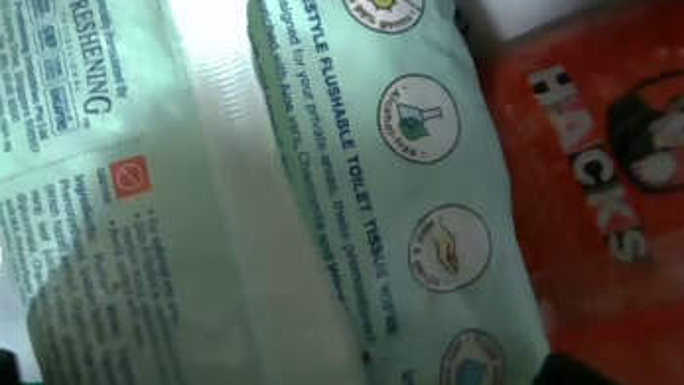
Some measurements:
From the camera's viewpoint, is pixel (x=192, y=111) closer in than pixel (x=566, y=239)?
Yes
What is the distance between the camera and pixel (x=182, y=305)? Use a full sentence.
The distance from the camera to pixel (x=182, y=305) comes out to 83 mm.
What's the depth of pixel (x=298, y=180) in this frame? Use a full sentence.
From the lens, pixel (x=298, y=180) is about 86 mm away.
